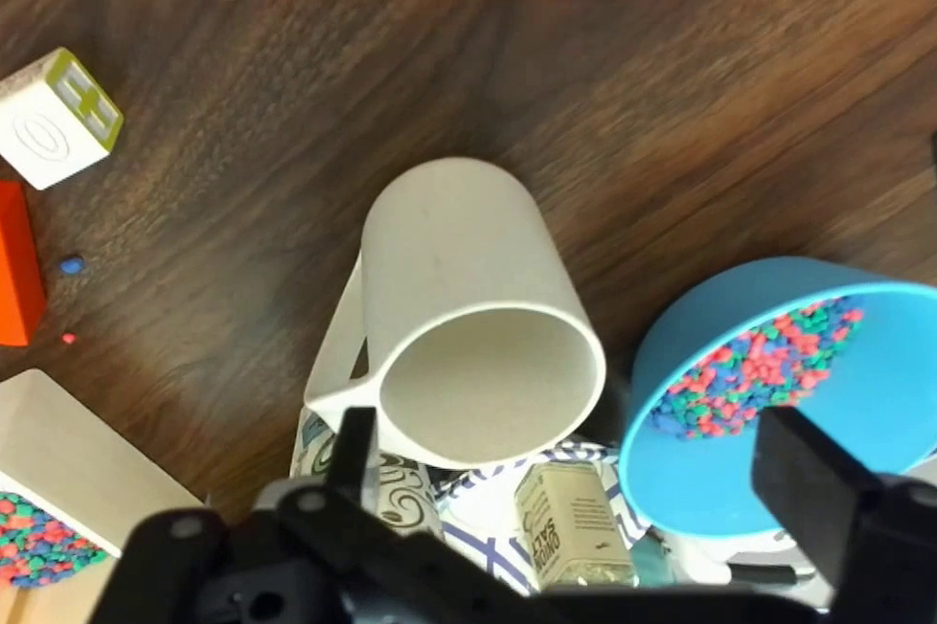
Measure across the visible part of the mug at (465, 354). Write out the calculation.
Actual size ≈ 11.6 cm
Endpoints: (426, 464), (525, 189)
Size in the image = √((525 - 426)² + (464 - 189)²) = 292 px
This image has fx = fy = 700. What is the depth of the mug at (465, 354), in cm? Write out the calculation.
Depth = focal length · actual size / size in the image = 700 · 11.6 / 292 = 27.8 cm
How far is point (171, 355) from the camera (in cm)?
34.8
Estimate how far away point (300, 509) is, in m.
0.112
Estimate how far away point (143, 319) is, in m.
0.331
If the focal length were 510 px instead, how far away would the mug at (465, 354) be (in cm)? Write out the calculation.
Depth = focal length · actual size / size in the image = 510 · 11.6 / 292 = 20.3 cm
